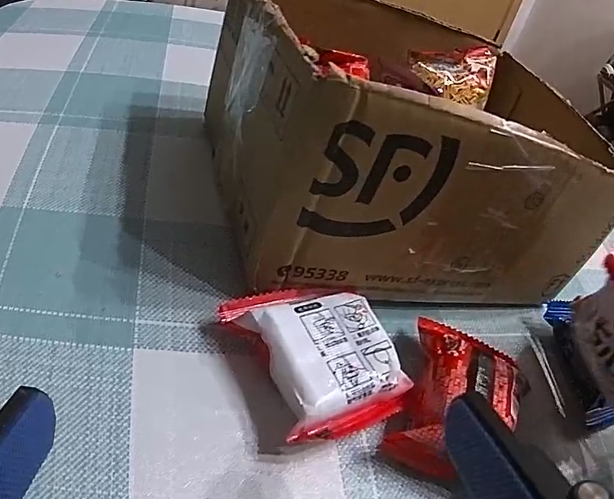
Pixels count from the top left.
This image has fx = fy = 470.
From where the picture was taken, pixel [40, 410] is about 91 mm away.
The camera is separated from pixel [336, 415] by 196 mm.
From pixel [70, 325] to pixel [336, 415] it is 134 mm.
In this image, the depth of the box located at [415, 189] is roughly 213 mm.
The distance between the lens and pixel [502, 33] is 2955 mm.
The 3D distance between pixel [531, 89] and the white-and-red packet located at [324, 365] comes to 297 mm.
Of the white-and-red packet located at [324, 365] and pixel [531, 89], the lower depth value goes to the white-and-red packet located at [324, 365].
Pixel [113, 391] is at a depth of 193 mm.
